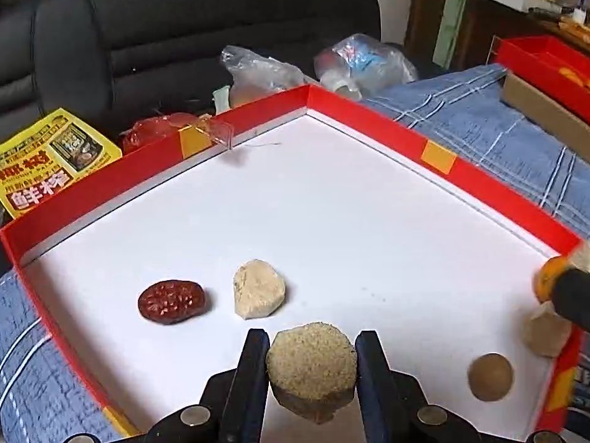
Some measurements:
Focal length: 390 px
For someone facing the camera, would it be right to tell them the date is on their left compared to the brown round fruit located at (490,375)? no
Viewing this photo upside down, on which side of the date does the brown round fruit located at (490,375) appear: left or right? left
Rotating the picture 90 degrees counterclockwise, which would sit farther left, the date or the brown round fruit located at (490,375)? the date
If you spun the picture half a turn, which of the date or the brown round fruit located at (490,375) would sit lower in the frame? the date
